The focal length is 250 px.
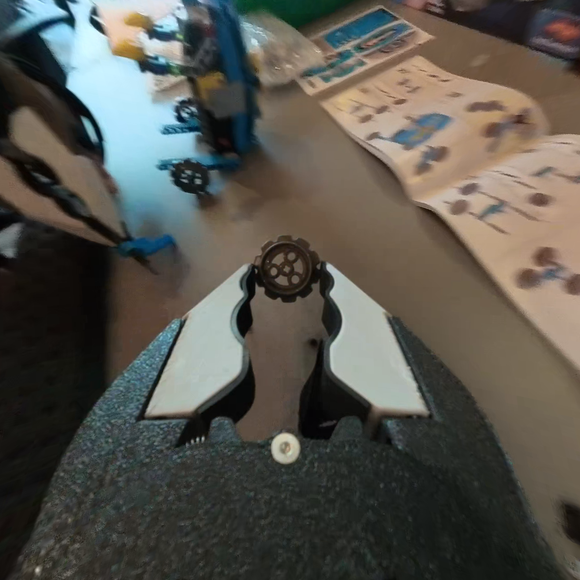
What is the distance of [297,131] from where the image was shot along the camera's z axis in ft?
0.946

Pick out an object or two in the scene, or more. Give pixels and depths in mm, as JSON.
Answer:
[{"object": "open instruction booklet", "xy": [472, 149], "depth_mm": 213}, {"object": "black toothed wheel", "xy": [285, 268], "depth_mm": 145}]

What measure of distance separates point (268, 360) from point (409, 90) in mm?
320

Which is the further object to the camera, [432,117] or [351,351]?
[432,117]

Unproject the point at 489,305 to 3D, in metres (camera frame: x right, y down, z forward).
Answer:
(0.138, 0.011, 0.172)

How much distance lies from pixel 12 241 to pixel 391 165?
0.447 metres

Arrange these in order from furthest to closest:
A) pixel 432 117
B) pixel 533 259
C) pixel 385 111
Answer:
pixel 385 111, pixel 432 117, pixel 533 259

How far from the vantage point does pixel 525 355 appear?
15.6 cm

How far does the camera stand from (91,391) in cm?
19.0

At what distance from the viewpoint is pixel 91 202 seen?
188mm

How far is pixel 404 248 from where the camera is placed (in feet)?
0.662

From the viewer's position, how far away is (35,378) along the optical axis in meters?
0.193

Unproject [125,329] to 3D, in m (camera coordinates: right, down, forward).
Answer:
(-0.149, 0.036, 0.222)

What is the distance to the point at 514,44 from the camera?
27.3cm

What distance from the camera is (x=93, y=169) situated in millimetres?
191

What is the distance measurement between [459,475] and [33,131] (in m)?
0.289

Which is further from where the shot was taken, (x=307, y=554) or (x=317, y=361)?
(x=317, y=361)

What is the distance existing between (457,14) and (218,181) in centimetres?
35.7
